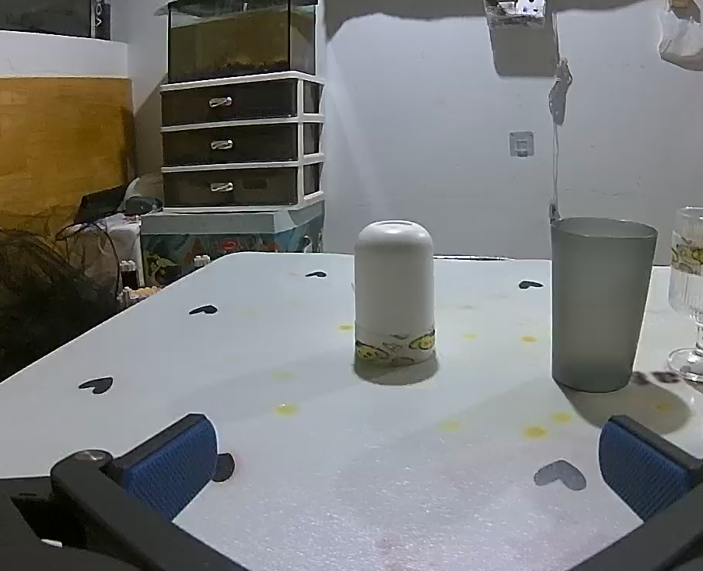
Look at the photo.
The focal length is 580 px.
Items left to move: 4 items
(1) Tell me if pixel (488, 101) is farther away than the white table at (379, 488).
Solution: yep
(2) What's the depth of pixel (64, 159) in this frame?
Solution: 123.2 centimeters
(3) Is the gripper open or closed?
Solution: Open
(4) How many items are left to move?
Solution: There are 4 items left to move.
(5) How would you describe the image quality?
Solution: Slightly grainy and soft
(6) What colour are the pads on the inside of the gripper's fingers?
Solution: The pads are blue.
